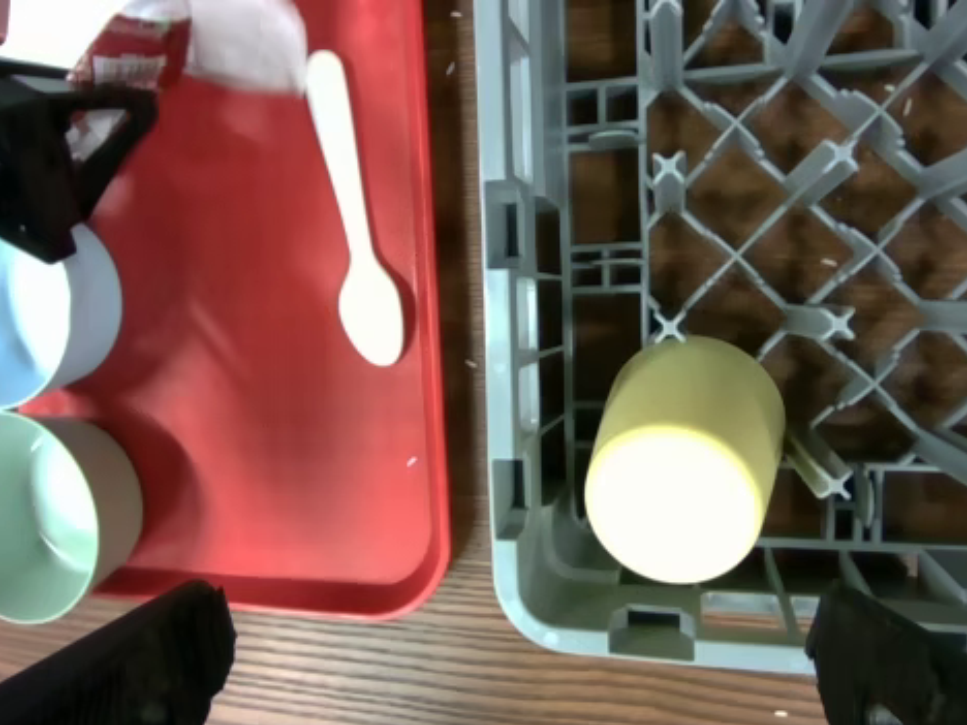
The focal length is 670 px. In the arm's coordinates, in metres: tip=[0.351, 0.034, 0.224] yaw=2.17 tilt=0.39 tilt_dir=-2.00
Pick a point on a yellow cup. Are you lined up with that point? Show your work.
Yellow cup: pixel (684, 455)
Where the gripper would land: (600, 439)
Gap right in the picture: about 0.027 m
Gap up in the picture: about -0.003 m
Picture right, in the arm's axes = (cos(yaw), sin(yaw)) = (cos(2.17), sin(2.17)) = (-0.564, 0.826)
Picture up, in the arm's axes = (-sin(yaw), cos(yaw)) = (-0.826, -0.564)
Move = gap right * picture right + gap up * picture up = 0.027 * (-0.564, 0.826) + (-0.003) * (-0.826, -0.564) = (-0.013, 0.024) m
New position = tip + move = (0.351, 0.034) + (-0.013, 0.024) = (0.338, 0.058) m
Length of the move = sqrt((-0.013)^2 + 0.024^2) = 0.027 m
Lined up (within 0.02 m)? 0.027 >= 0.02, so no
